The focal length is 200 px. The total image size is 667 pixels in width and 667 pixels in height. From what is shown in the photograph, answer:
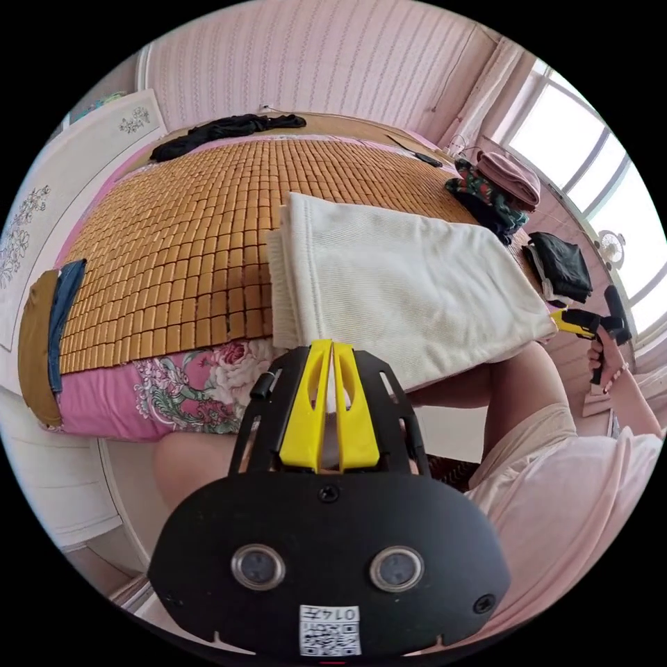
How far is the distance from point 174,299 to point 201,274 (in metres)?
0.054

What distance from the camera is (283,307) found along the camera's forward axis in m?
0.198

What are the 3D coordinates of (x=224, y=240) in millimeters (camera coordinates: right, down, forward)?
(-181, -163, 266)

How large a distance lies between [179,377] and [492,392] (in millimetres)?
617

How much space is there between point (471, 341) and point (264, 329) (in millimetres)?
296

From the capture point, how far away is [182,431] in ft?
0.625

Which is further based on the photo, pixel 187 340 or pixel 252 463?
pixel 187 340

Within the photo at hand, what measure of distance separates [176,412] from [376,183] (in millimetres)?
664

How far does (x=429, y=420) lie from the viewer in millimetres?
775

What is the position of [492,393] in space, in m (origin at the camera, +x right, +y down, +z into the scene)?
(0.388, 0.131, 0.380)

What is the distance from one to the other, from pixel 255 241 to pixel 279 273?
5.08 inches

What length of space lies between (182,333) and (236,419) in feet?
0.432

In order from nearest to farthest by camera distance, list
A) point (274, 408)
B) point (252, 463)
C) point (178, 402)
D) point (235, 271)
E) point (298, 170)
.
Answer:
1. point (252, 463)
2. point (274, 408)
3. point (178, 402)
4. point (235, 271)
5. point (298, 170)

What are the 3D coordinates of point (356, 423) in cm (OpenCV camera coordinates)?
(0.8, 3.3, 7.3)

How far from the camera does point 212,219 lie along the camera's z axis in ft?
0.935

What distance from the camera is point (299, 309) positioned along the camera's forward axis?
181 millimetres

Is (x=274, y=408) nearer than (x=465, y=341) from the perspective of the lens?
Yes

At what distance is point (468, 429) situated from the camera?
815 mm

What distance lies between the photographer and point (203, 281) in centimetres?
23.8

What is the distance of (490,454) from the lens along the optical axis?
23.3cm

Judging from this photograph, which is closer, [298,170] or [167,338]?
[167,338]

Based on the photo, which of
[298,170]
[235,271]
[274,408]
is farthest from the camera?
[298,170]

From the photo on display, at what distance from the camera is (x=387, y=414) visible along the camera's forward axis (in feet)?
0.248
